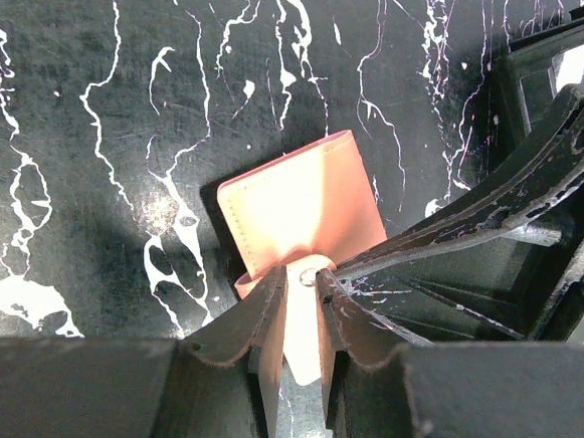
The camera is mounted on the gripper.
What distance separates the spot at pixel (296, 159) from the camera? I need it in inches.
approx. 6.7 inches

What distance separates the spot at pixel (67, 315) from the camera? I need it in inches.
approx. 5.9 inches

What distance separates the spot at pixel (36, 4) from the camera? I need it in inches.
approx. 5.5 inches

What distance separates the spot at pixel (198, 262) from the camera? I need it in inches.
approx. 6.8 inches

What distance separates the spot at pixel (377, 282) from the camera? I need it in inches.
approx. 6.2 inches

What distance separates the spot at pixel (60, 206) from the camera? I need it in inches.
approx. 5.7 inches

